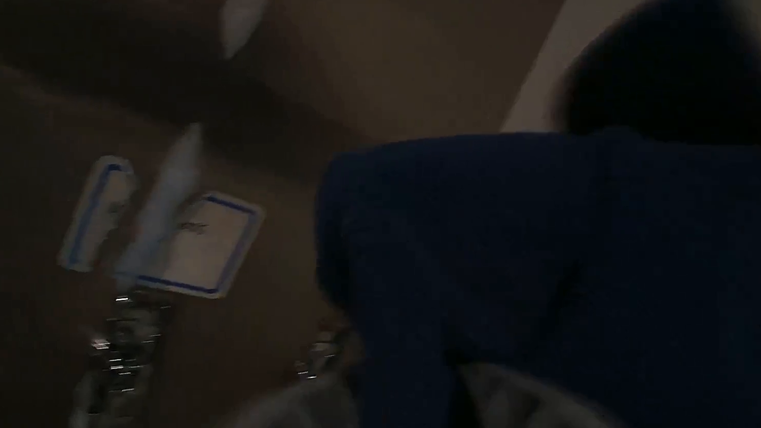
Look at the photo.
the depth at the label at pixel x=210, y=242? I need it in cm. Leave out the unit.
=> 25.8
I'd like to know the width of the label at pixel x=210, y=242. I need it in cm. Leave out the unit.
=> 4.0
